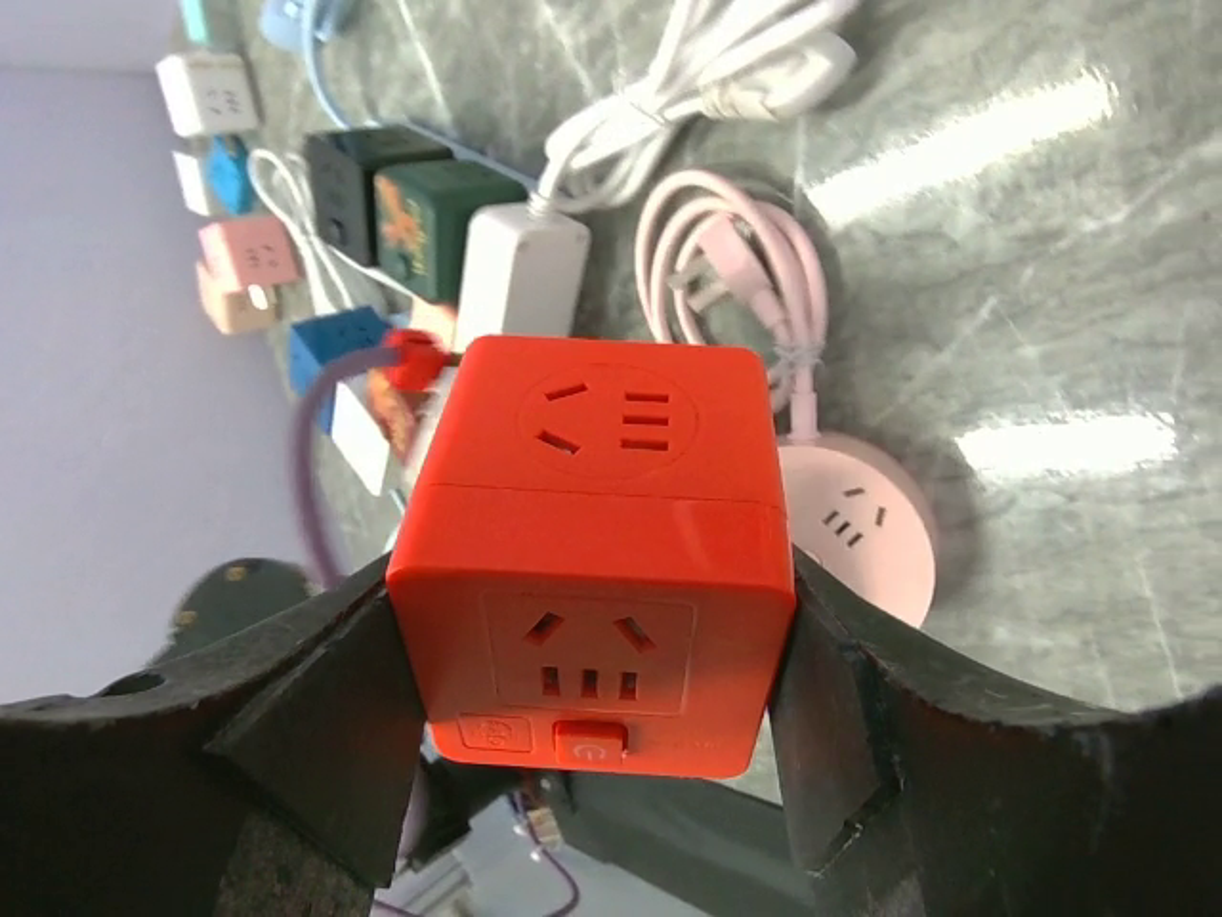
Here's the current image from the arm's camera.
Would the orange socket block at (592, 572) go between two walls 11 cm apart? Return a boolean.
True
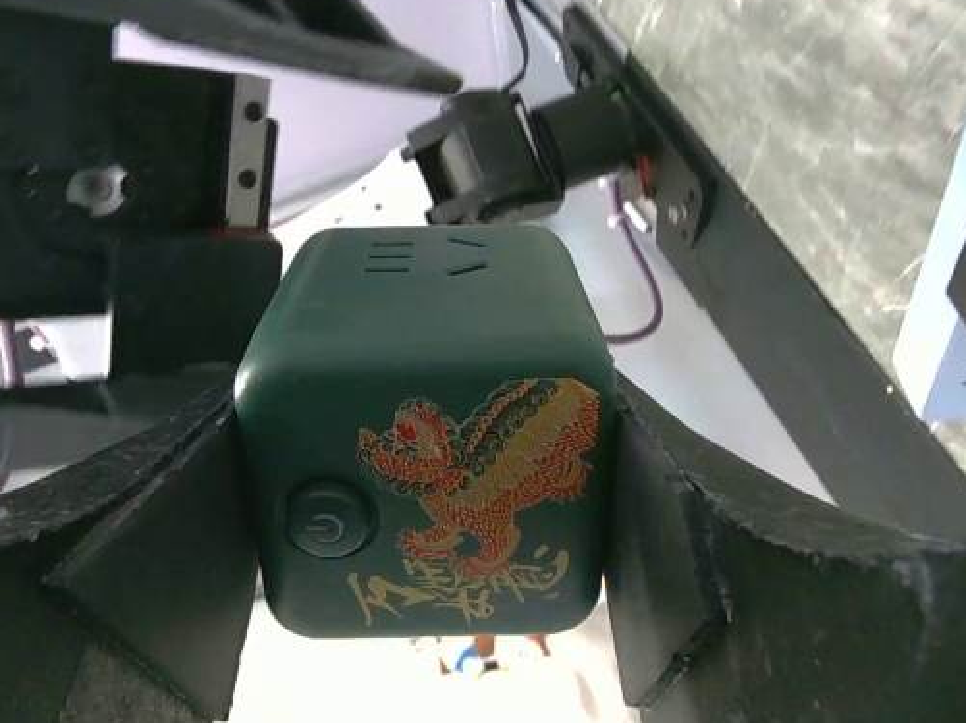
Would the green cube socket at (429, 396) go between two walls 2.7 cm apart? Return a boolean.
False
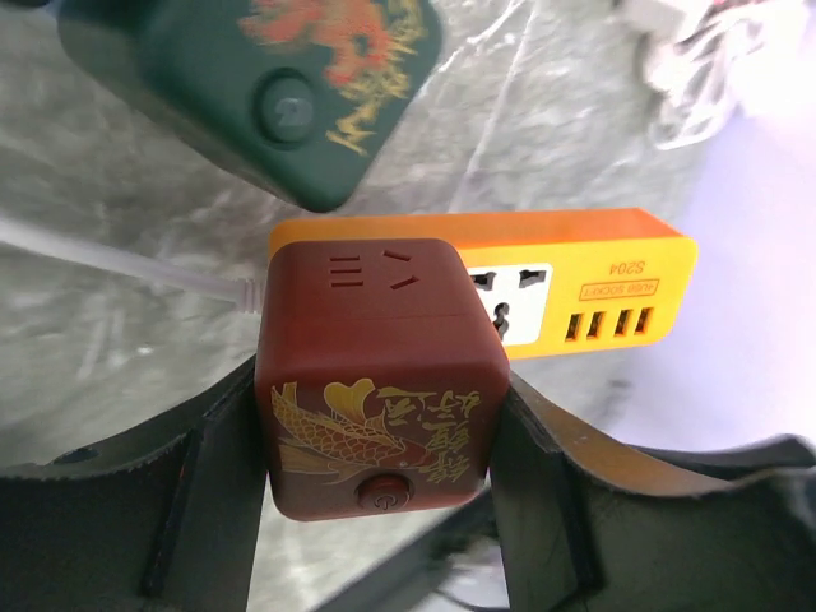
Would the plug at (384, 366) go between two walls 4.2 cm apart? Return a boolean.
False
